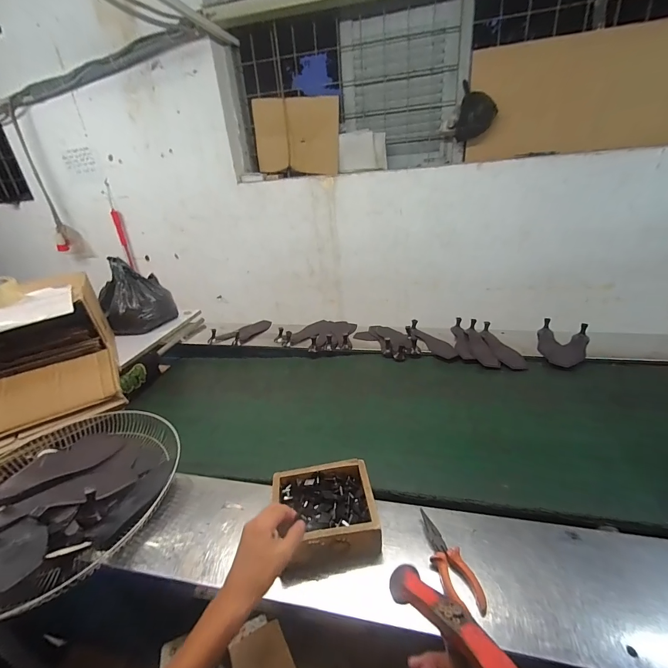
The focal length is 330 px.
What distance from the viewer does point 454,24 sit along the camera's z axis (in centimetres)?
146.9

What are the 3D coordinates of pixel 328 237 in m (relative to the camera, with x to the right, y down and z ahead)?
(-0.033, -0.574, 1.960)

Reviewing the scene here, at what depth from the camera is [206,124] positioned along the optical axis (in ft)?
5.987

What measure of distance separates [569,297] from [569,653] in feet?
5.845

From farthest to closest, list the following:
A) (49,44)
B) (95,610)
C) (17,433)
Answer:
(49,44)
(95,610)
(17,433)

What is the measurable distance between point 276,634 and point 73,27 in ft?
8.668

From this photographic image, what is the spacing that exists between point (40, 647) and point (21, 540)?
37.12 inches

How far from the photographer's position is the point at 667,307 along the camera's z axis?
1.721m

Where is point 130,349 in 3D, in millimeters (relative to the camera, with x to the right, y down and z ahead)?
(-801, 61, 1299)

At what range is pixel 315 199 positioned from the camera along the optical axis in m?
1.883

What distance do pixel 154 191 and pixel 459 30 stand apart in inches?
73.08

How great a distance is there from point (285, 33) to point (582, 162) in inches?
59.09

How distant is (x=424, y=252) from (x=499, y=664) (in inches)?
72.11

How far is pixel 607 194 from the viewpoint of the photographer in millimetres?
1492

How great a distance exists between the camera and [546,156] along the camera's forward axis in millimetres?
1488

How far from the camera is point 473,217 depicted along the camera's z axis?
1730 mm

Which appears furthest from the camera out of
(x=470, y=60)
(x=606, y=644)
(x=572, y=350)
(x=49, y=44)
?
(x=49, y=44)

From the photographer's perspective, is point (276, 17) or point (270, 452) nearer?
point (270, 452)

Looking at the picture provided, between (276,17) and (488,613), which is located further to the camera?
(276,17)

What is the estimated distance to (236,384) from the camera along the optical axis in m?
1.121

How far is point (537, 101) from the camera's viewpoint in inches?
59.47

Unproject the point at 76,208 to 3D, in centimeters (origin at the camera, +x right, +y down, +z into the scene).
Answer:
(-173.4, -84.6, 221.5)

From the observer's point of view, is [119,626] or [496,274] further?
[496,274]
